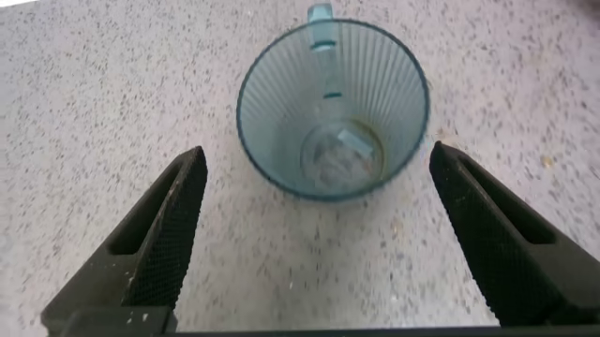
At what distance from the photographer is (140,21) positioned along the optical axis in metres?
0.308

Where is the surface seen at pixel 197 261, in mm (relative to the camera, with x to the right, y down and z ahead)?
(-77, 75, 241)

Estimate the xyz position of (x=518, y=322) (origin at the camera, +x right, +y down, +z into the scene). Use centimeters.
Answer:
(5.6, 3.9, 7.5)

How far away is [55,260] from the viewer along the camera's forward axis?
26.8cm

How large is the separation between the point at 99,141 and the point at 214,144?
118 millimetres

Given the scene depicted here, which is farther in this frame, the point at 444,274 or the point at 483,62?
the point at 483,62

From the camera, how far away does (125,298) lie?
2.51 inches

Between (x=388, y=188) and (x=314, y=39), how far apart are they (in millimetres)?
120

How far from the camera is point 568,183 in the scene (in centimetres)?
20.1

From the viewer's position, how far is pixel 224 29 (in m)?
0.284

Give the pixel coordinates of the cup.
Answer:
[334, 103]

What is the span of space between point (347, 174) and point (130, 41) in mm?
256

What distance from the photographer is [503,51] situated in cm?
22.8

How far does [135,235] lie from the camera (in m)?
0.080

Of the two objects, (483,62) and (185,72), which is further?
(185,72)

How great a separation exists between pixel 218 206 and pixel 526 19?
0.921 feet

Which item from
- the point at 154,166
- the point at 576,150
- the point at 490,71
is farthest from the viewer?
the point at 154,166

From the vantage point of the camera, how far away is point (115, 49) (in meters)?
0.306
